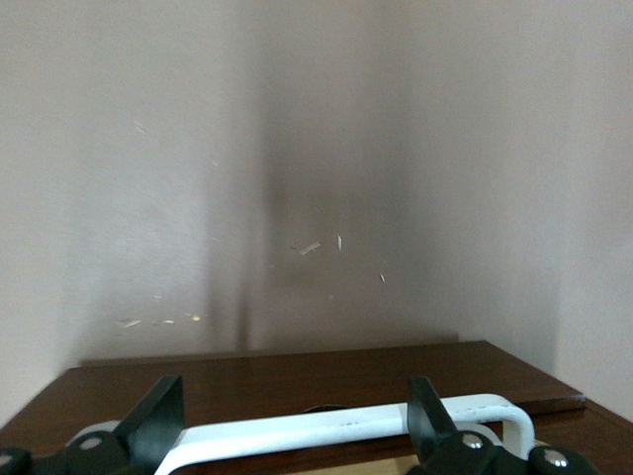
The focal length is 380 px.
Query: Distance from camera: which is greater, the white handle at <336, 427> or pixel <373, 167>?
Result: pixel <373, 167>
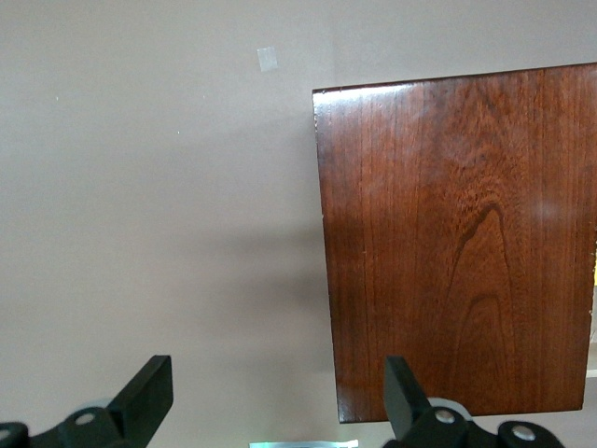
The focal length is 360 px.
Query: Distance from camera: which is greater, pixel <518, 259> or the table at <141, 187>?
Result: table at <141, 187>
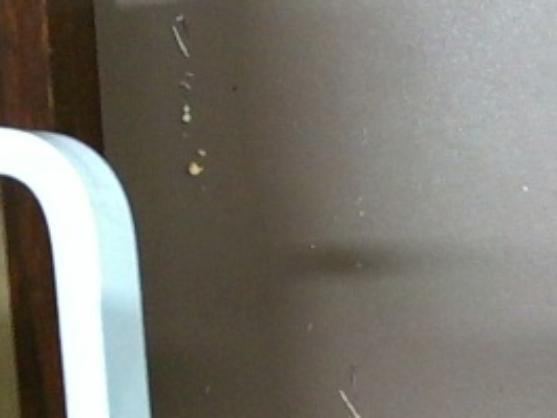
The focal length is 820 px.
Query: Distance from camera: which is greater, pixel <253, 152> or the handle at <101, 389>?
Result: pixel <253, 152>
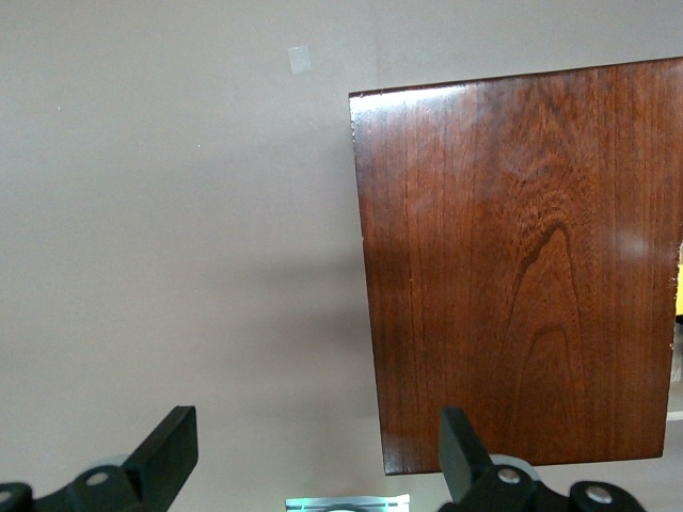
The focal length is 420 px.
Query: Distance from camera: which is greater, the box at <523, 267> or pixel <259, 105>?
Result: pixel <259, 105>
